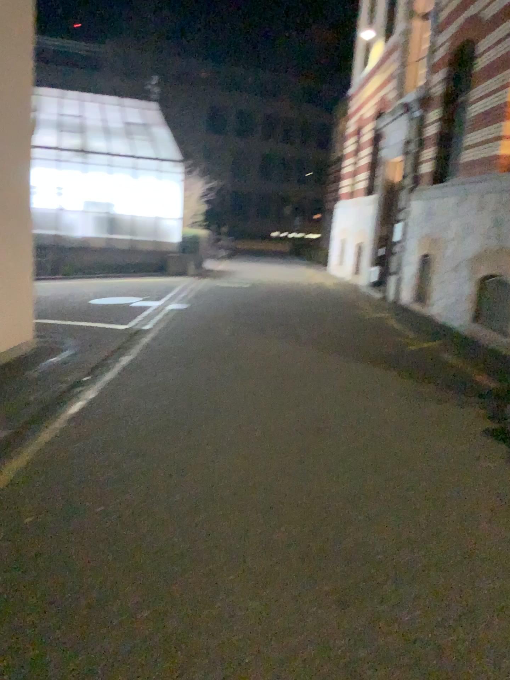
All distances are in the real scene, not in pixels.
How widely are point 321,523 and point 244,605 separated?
78 cm

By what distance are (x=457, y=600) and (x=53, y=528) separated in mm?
1886

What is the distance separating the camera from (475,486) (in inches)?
137

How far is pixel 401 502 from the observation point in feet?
10.6

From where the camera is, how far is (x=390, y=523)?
2.97 m

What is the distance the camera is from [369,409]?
4.88 metres

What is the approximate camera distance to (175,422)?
4.35 m

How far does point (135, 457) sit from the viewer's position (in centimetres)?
366

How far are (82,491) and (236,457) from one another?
3.38ft

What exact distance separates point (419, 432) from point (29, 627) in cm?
314

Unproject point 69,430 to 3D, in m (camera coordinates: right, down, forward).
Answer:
(-1.33, 0.70, 4.05)

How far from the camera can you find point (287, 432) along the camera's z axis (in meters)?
4.23

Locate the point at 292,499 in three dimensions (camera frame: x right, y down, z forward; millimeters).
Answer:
(215, 940, 3176)

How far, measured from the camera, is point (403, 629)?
7.13 feet

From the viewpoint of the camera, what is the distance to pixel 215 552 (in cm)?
262

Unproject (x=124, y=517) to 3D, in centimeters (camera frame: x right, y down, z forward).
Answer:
(-66, 95, 288)

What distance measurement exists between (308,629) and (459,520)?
1.28 m
